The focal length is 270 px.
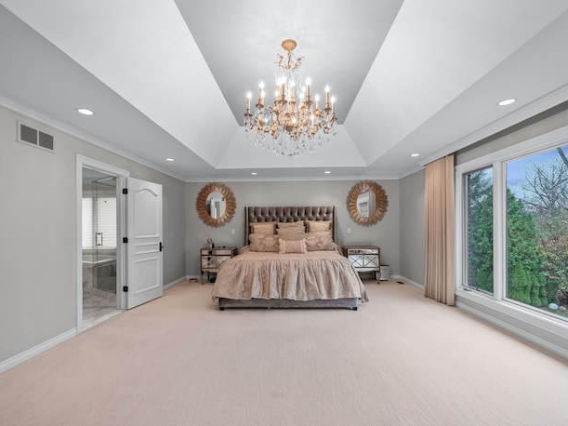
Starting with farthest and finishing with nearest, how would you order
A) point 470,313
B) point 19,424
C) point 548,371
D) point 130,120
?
point 470,313 > point 130,120 > point 548,371 > point 19,424

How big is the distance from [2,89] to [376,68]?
3.36m

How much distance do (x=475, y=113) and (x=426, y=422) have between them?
2.71 metres

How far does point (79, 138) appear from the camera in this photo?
3.16 m

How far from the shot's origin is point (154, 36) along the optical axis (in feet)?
7.00

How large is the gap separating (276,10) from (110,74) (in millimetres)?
1373

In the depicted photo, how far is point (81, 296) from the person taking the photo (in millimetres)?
3159

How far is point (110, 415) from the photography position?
5.89 ft

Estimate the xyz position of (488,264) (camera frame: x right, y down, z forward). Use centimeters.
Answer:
(267, 67, 349)

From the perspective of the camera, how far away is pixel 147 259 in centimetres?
437

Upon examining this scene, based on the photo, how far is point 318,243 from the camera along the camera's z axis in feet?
17.4

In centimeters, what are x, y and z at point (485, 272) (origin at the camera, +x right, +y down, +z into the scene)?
(268, 80, 355)

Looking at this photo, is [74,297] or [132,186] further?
[132,186]

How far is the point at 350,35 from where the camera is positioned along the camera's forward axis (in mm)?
2405

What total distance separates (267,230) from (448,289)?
335cm

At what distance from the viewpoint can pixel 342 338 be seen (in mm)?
2939

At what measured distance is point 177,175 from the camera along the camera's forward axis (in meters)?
5.74

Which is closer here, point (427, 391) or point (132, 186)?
point (427, 391)

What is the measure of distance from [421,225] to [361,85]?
116 inches

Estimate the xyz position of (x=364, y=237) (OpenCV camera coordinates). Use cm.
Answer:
(180, 55, 598)

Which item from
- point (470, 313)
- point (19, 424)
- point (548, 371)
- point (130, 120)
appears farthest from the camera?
point (470, 313)

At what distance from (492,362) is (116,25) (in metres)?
3.99

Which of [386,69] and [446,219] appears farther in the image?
[446,219]
